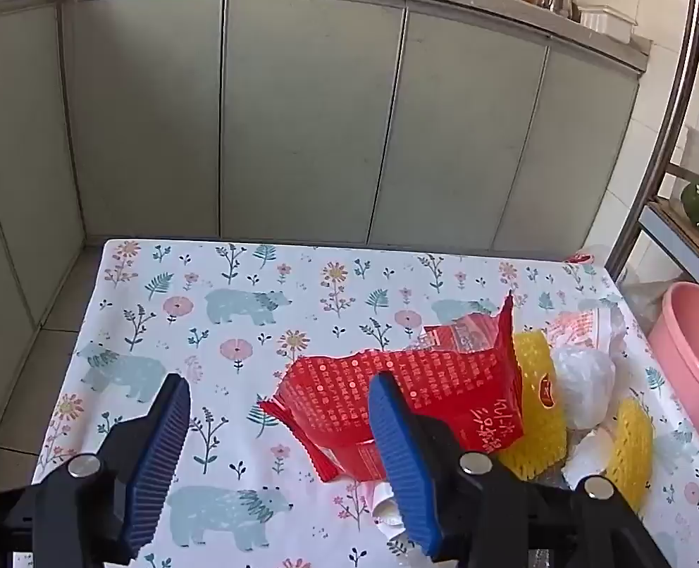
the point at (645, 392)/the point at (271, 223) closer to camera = The point at (645, 392).
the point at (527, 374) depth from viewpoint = 0.216m.
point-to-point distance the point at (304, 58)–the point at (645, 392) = 0.876m.
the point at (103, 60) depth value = 0.754m.
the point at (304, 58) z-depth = 0.858m.
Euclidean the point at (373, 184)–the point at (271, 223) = 0.282m.
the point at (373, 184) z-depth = 1.089m.
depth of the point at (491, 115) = 1.014m.
